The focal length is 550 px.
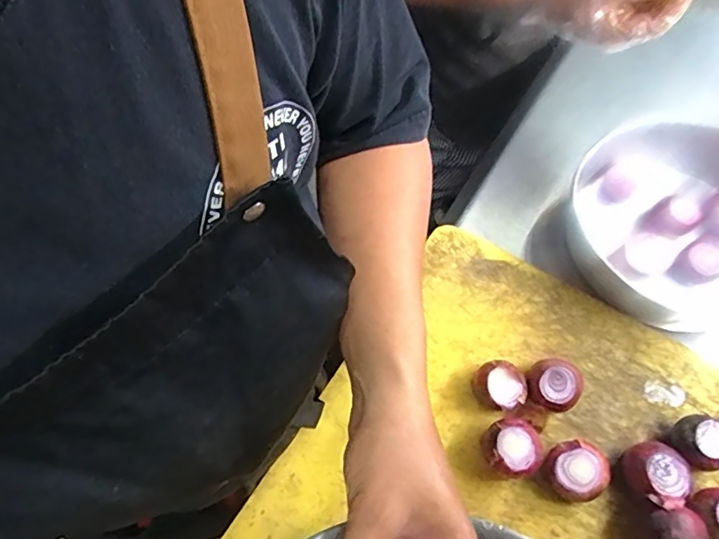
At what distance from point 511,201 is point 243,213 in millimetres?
446

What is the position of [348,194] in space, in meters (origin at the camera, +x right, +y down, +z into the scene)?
(-0.007, -0.050, 0.362)

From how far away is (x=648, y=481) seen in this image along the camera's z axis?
0.449 m

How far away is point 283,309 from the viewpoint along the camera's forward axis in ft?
0.933

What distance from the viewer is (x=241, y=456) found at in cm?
32.8

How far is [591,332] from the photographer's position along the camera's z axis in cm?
52.8

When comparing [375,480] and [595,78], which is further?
[595,78]

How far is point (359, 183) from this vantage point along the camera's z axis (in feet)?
1.195

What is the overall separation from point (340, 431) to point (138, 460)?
24.0cm

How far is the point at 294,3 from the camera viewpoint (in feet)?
0.762

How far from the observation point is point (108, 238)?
0.202 meters

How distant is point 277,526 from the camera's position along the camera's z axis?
460 millimetres

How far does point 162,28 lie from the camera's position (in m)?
0.186

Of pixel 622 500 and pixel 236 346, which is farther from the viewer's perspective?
pixel 622 500

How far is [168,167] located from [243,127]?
3.6cm

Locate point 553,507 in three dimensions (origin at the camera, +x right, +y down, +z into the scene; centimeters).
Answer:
(16.1, 19.8, 46.4)

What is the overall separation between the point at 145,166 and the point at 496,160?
510mm

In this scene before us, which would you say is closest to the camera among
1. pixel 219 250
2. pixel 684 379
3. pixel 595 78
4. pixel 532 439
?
pixel 219 250

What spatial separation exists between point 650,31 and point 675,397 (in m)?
0.325

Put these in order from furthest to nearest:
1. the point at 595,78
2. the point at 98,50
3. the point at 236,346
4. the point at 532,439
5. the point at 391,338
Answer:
the point at 595,78 → the point at 532,439 → the point at 391,338 → the point at 236,346 → the point at 98,50

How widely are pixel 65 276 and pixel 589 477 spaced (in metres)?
0.424

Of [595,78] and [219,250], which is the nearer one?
[219,250]

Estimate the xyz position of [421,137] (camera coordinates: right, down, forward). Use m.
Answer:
(0.044, -0.094, 0.392)
